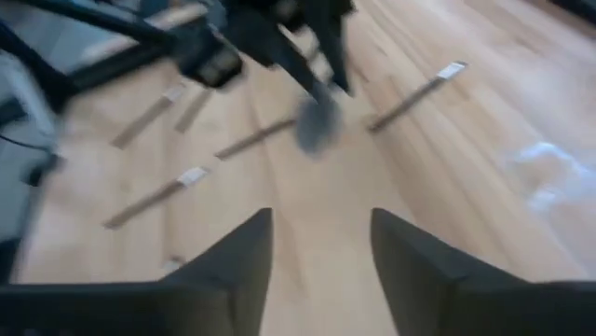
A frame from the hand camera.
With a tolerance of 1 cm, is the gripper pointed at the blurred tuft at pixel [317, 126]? no
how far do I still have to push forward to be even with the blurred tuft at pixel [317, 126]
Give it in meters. 0.257 m
